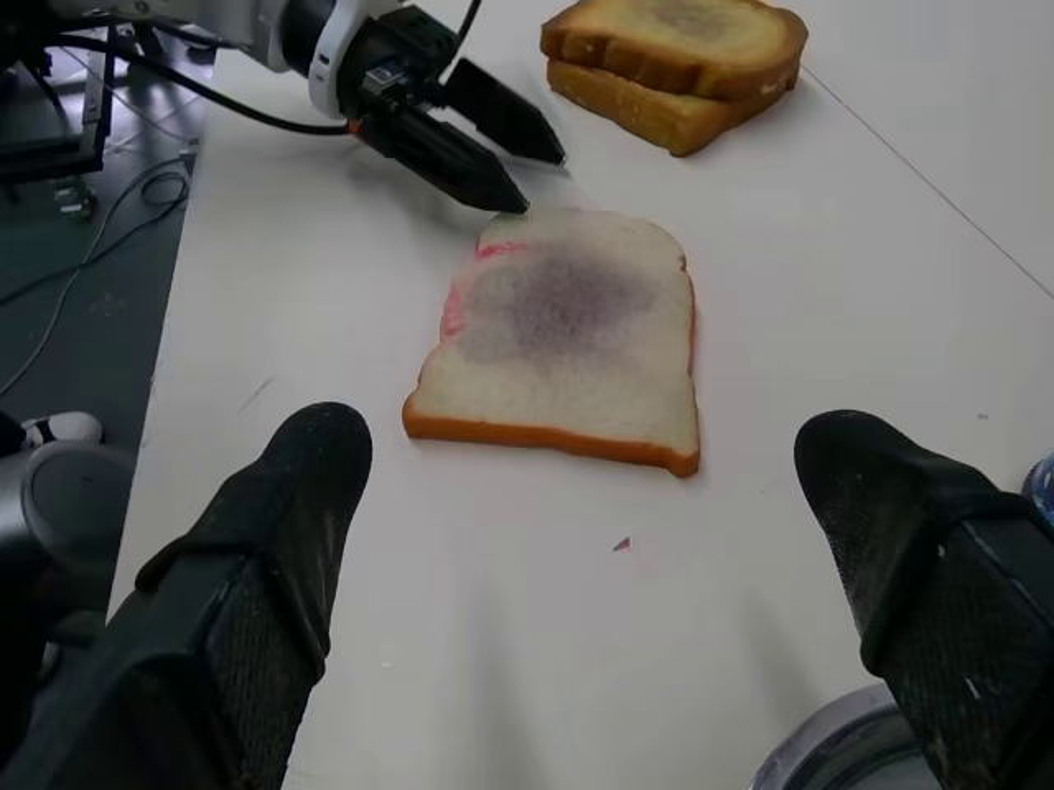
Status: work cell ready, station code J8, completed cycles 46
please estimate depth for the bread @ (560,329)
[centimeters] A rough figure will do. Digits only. 26
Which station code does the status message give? Station code J8
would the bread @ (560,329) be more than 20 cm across no
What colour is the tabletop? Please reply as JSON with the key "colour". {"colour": "white"}
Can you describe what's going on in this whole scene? A slice of bread, or a replica of one, lies flat on a table between two dark gripper fingers, with a dark smudge in its middle and pinkish-red marks near one edge. Another robot arm with a pointed two-finger gripper reaches in from the upper left, and more bread slices are stacked at the top. Part of a round-rimmed container shows at the bottom right, and cables lie on the floor to the left.
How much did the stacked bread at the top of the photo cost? I can't tell its price from a photo.
